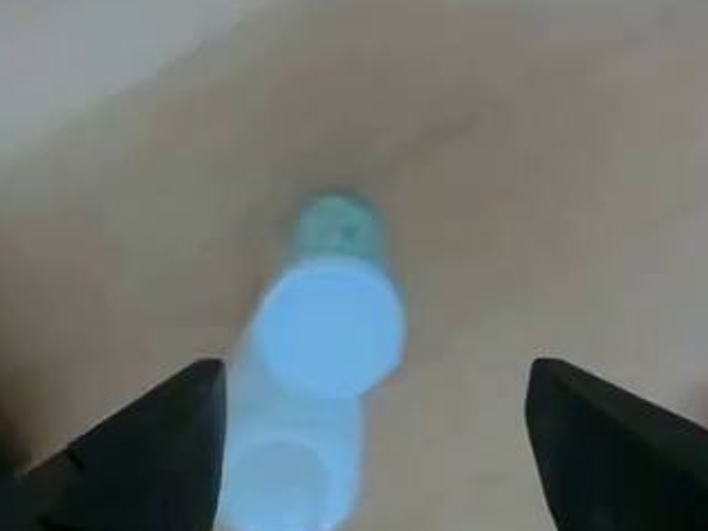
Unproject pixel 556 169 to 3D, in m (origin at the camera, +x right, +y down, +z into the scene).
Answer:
(0.049, -0.024, 0.181)

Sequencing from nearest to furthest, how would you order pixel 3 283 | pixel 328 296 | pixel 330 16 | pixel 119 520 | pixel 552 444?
pixel 119 520 < pixel 552 444 < pixel 328 296 < pixel 330 16 < pixel 3 283

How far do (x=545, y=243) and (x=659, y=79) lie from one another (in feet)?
0.15

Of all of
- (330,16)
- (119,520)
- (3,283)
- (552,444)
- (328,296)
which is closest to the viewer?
(119,520)

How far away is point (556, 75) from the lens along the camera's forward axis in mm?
173

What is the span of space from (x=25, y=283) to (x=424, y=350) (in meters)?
0.11

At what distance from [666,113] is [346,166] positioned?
0.08 m

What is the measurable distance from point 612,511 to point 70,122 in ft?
0.50

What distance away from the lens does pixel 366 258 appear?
13.4 centimetres

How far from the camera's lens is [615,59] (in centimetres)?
17.2

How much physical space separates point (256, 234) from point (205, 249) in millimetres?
14

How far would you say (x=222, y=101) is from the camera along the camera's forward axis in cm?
17.5

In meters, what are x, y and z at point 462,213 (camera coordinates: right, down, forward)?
(0.027, -0.013, 0.184)

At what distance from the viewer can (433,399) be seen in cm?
20.2

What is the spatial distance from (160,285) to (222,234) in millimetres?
23

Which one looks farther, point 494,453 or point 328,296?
point 494,453

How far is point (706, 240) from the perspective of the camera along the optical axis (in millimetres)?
187

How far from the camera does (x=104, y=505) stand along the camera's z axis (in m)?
0.06

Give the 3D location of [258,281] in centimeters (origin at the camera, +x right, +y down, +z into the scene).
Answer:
(-2.5, 0.4, 19.1)

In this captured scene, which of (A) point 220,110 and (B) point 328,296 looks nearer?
(B) point 328,296

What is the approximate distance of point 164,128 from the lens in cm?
17.7

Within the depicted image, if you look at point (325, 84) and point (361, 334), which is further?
point (325, 84)

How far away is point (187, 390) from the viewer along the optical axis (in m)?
0.09
